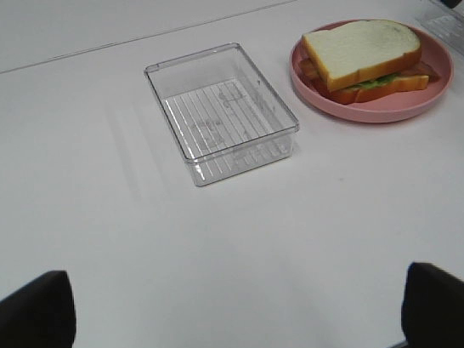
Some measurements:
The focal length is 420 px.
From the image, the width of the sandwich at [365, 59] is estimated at 147 millimeters.
